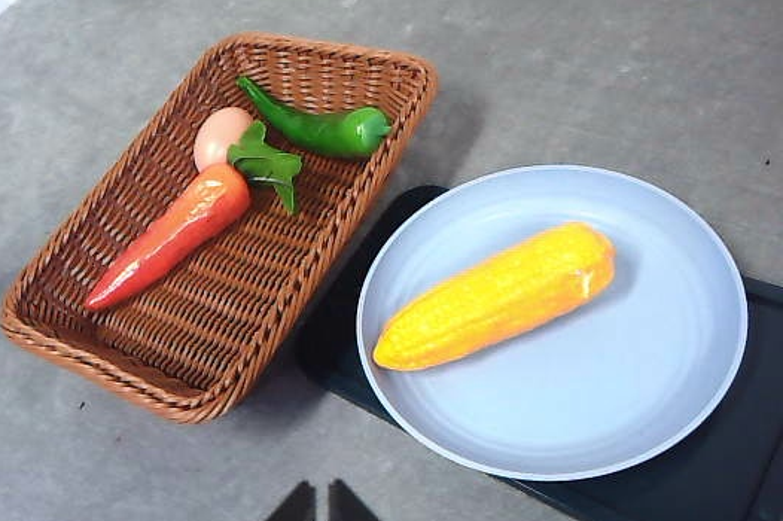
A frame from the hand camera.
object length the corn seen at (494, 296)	13.8 centimetres
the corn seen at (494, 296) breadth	4.3 centimetres
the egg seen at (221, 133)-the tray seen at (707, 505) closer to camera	the tray
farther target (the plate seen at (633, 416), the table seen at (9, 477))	the table
